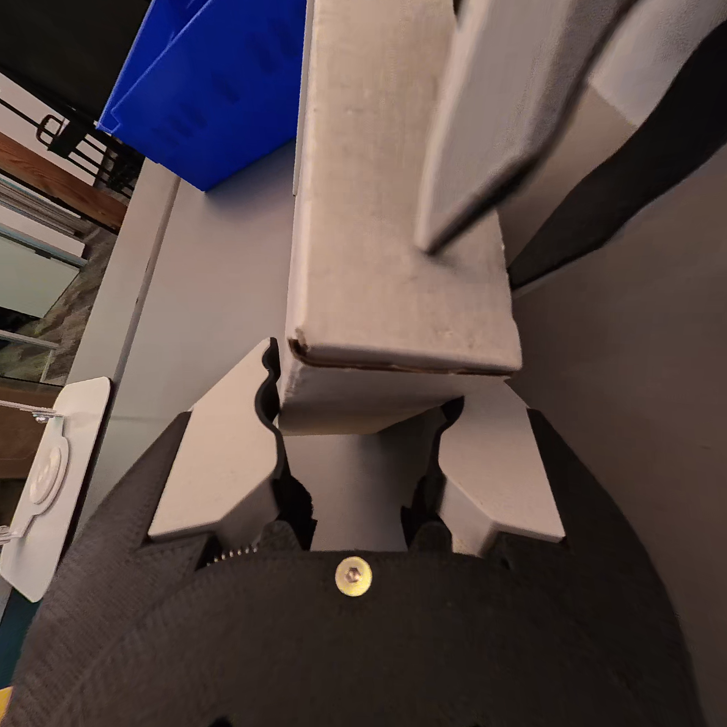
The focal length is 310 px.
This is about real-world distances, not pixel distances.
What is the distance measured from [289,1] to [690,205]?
258mm

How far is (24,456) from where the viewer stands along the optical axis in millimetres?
1890

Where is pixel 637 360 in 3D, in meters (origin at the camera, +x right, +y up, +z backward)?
(0.104, 0.001, -0.117)

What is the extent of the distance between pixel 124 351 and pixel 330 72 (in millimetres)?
405

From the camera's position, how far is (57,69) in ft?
1.984

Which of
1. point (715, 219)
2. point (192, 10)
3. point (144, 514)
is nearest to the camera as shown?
point (144, 514)

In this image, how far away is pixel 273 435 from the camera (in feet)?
0.268

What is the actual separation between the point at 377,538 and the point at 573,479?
10.6 centimetres

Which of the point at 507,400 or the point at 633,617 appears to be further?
the point at 507,400

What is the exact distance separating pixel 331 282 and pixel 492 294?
3.8 cm

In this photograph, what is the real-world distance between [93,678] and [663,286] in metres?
0.186

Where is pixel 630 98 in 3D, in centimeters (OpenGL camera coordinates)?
(6.0, 6.0, -6.9)

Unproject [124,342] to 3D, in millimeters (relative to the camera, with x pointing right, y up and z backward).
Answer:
(-292, 25, -371)

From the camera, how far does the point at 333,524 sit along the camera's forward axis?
0.161 meters

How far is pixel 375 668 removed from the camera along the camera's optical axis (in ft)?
0.134

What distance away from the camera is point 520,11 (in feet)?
0.130

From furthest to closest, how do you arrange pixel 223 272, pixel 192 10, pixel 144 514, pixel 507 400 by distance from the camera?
pixel 192 10 → pixel 223 272 → pixel 507 400 → pixel 144 514

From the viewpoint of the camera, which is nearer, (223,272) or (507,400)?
(507,400)

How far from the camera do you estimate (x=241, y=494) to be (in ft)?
0.219

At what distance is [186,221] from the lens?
0.380 meters

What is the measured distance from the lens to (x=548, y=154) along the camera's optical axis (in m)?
0.160

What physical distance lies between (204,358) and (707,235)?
31.4 cm

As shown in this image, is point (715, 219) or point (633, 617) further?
point (715, 219)
